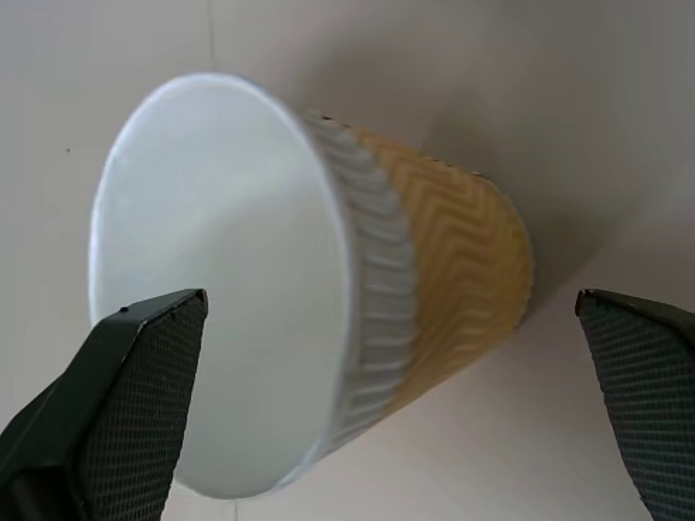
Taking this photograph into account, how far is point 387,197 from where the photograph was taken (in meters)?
0.104

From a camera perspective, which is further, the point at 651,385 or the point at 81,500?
the point at 651,385

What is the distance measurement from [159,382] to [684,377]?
0.071m

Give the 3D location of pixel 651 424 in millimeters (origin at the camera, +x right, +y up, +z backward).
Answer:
(44, -24, -82)

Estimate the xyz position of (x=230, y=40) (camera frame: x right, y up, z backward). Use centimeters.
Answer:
(-5.4, 10.2, -25.5)

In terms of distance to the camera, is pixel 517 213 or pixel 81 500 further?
pixel 517 213

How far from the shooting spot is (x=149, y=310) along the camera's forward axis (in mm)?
82

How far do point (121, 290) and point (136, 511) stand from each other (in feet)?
0.282

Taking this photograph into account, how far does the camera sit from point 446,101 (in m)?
0.177

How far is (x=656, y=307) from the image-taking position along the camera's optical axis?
0.277ft

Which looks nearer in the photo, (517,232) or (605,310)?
(605,310)

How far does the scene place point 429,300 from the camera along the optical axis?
11.0cm

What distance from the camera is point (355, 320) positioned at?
0.091 meters

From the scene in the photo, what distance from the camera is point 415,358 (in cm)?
10.9

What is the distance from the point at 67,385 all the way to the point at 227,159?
83mm

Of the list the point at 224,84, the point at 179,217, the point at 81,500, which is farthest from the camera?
the point at 179,217

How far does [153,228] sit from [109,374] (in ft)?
0.282

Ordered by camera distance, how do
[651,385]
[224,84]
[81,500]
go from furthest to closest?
1. [224,84]
2. [651,385]
3. [81,500]

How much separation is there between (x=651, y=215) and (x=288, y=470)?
109mm

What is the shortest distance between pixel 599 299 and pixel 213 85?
0.275 feet

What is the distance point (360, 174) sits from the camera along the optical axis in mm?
101

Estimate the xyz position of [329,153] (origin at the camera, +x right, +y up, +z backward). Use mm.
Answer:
(-3, 19, -98)

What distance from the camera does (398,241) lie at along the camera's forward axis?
10.2 centimetres
